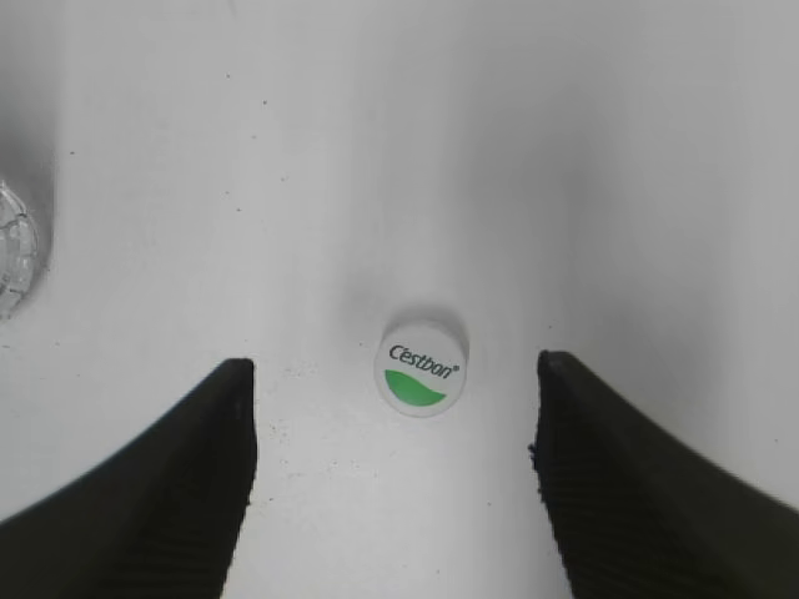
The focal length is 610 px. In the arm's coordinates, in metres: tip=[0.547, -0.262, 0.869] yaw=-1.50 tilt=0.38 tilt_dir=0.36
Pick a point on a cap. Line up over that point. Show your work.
Cap: at (423, 367)
Going straight down, the gripper lands at: (417, 341)
Error right in the image ≈ 0.001 m
Error up in the image ≈ -0.008 m
Image right, in the arm's axes = (cos(yaw), sin(yaw)) = (cos(-1.50), sin(-1.50)) = (0.071, -0.997)
Image up, in the arm's axes = (-sin(yaw), cos(yaw)) = (0.997, 0.071)
Move = error right × image right + error up × image up = 0.001 × (0.071, -0.997) + (-0.008) × (0.997, 0.071) = (-0.008, -0.002) m
New position = tip + move = (0.547, -0.262) + (-0.008, -0.002) = (0.539, -0.264) m
Distance to move = √((-0.008)² + (-0.002)²) = 0.008 m
Lined up already (within 0.02 m)? 0.008 < 0.02, so yes
